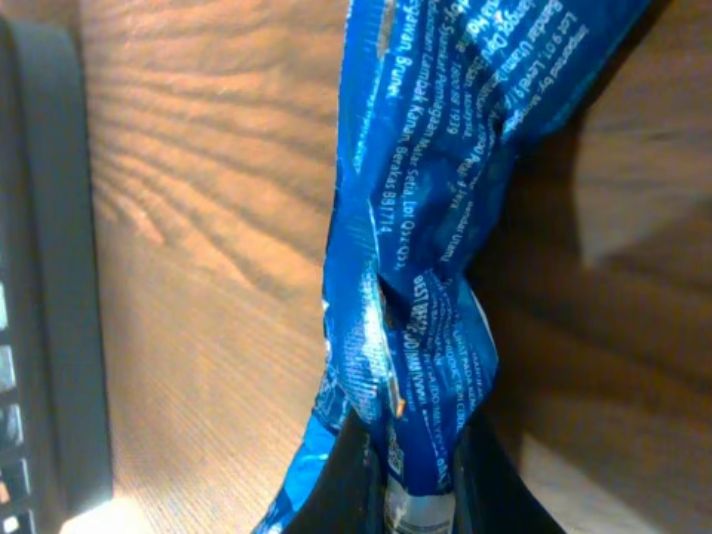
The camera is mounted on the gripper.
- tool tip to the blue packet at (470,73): 2.7 in
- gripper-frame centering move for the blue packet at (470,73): 0.4 in right, then 2.7 in up
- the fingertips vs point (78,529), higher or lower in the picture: higher
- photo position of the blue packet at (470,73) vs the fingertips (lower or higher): higher
